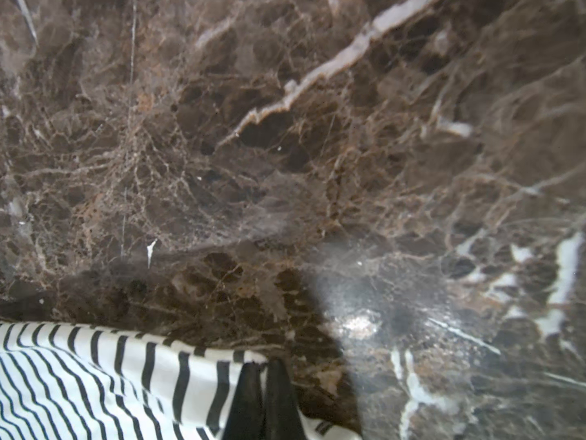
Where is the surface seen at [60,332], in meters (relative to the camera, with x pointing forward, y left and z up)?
(0.163, 0.152, -0.068)

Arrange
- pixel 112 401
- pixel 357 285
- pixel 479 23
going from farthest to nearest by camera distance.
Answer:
pixel 112 401 > pixel 357 285 > pixel 479 23

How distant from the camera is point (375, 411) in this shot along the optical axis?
0.143 metres

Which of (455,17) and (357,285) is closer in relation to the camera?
(455,17)

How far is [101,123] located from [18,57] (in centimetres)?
5.0

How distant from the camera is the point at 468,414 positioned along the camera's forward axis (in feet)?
0.439

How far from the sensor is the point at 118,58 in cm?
10.9

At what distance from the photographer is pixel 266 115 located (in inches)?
4.22

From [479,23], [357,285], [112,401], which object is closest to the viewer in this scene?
[479,23]

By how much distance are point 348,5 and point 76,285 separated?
0.193 meters

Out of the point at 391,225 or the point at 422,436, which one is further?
the point at 422,436

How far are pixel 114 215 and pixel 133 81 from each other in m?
0.063

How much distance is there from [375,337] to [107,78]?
161 millimetres

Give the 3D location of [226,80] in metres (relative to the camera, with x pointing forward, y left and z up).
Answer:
(0.105, 0.026, 0.051)

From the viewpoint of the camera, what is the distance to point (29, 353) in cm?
18.0

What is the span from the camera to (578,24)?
8.7cm

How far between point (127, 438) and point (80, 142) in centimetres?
19.9

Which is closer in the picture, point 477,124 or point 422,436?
point 477,124

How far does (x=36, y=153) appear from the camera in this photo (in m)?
0.131

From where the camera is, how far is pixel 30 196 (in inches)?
5.52

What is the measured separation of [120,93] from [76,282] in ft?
0.366

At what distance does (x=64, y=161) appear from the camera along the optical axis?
129mm

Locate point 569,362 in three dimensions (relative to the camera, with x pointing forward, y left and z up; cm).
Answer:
(11.8, -10.5, -5.1)
